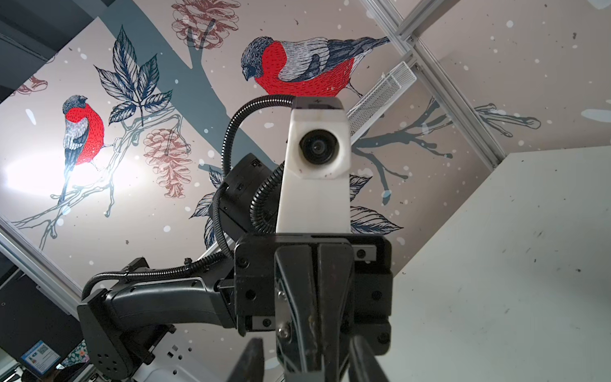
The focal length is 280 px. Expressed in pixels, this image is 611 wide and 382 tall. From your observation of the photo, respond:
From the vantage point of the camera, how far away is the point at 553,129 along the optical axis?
23.76 inches

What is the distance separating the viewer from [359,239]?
182 millimetres

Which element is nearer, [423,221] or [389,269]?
[389,269]

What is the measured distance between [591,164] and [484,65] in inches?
11.18

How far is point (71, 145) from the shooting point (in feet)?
2.193

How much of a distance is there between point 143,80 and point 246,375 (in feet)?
2.552

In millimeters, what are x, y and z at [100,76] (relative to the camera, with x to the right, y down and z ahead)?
(-497, -260, 669)

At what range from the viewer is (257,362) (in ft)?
0.265

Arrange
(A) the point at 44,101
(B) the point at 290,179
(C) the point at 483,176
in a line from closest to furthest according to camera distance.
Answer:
1. (B) the point at 290,179
2. (A) the point at 44,101
3. (C) the point at 483,176

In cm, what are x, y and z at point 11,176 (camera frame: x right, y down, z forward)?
(-69.9, -3.2, 65.5)

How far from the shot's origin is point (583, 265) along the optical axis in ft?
1.298

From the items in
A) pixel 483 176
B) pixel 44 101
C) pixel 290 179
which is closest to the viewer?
pixel 290 179

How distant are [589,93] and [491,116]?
0.717 feet

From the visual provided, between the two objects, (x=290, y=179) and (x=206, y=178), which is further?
(x=206, y=178)

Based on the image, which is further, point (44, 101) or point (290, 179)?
point (44, 101)

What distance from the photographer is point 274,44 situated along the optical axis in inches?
28.11

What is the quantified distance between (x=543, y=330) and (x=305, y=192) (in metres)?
0.424

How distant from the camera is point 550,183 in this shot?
1.807ft

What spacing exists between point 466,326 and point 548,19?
51.6 centimetres

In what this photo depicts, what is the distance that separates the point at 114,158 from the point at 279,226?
68.7 centimetres

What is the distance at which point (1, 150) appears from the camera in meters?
0.651

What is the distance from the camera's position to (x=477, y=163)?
2.618 ft

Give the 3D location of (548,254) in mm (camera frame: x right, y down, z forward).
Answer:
(394, 96, 445)
